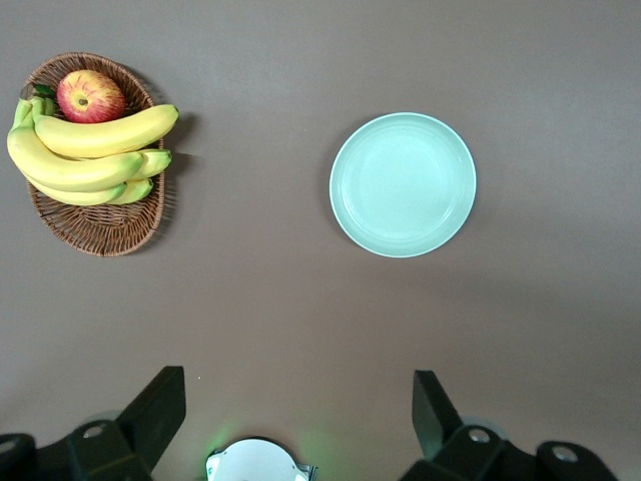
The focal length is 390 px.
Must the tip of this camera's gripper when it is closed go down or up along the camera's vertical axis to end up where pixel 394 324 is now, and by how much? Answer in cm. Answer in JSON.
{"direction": "down", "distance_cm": 6.3}

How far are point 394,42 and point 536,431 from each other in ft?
2.156

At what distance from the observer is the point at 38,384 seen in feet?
2.254

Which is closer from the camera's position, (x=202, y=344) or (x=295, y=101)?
(x=295, y=101)

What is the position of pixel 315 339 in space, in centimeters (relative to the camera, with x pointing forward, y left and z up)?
(63.0, 1.2, -15.3)

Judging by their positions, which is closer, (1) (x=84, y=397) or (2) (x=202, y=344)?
(2) (x=202, y=344)

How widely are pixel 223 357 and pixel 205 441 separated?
0.601 feet

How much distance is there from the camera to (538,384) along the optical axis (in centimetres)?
62.9

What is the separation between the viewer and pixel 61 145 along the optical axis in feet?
1.570

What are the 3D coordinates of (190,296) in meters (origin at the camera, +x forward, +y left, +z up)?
(0.623, 0.214, -0.082)

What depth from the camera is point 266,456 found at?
679 millimetres

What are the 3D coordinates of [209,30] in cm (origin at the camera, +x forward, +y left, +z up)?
(51.5, 15.2, 28.6)

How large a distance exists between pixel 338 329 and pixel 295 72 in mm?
386

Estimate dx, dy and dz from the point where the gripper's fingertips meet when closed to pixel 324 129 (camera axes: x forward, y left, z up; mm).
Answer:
(378, -11, 223)

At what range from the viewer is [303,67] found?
52.1 centimetres

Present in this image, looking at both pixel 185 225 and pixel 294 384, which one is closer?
pixel 185 225

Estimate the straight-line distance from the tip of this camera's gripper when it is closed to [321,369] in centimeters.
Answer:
50.2

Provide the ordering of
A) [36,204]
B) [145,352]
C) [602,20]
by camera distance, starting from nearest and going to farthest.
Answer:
[602,20]
[36,204]
[145,352]

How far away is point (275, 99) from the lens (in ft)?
1.753

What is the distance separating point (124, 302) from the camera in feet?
2.076

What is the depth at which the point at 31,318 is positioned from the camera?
25.62 inches

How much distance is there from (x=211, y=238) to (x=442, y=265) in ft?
1.155

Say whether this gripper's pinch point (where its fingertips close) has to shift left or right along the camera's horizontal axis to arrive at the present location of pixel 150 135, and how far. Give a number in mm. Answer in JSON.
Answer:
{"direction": "left", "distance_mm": 211}

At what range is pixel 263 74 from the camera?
526mm

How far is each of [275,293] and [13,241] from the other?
1.403 ft

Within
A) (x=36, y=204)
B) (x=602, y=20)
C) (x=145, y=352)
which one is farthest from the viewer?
(x=145, y=352)

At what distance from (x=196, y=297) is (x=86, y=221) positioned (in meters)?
0.202
